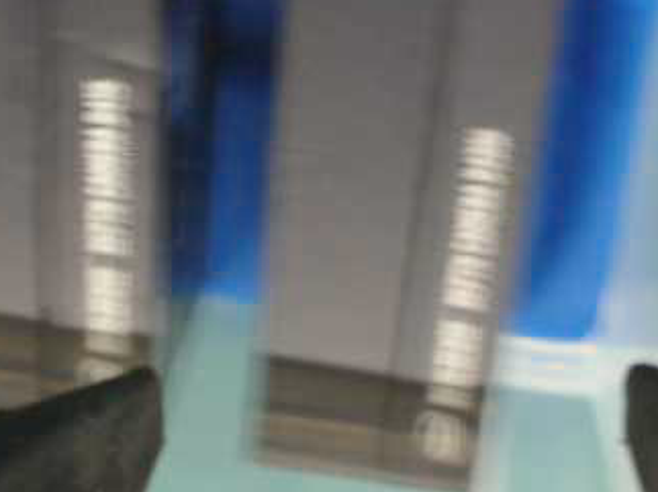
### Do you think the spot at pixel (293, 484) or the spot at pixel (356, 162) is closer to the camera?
spot at pixel (356, 162)

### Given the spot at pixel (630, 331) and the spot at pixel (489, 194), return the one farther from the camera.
spot at pixel (630, 331)

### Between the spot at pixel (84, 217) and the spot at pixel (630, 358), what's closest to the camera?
spot at pixel (84, 217)

